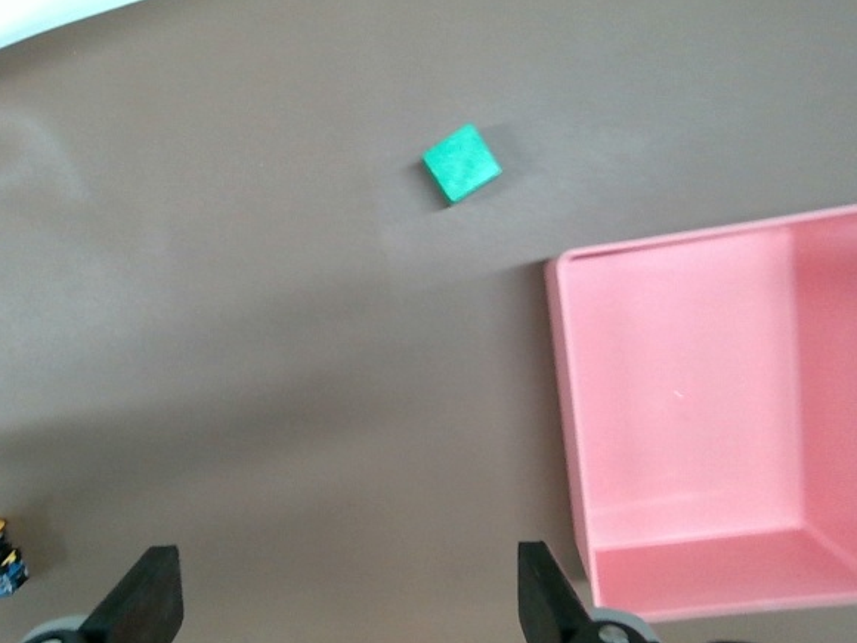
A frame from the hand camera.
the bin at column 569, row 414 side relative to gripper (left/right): Right.
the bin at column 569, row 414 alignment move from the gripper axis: 6.8 inches right / 1.7 inches down.
